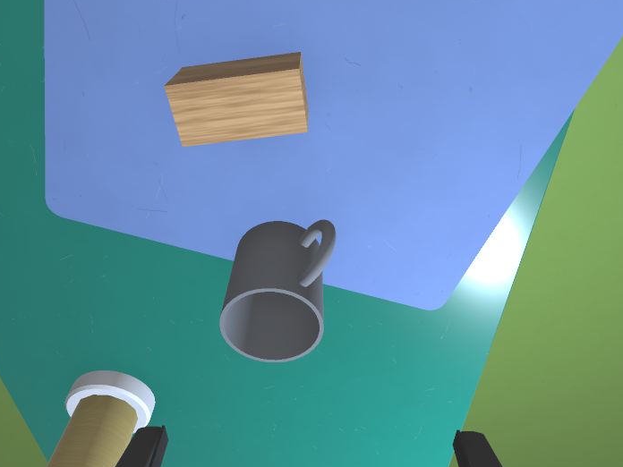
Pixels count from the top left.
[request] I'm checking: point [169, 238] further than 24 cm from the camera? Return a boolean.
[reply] true
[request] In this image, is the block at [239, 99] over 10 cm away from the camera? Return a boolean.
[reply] true
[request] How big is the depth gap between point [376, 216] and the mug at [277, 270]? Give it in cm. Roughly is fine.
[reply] 5 cm
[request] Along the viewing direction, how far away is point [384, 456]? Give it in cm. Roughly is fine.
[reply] 57 cm
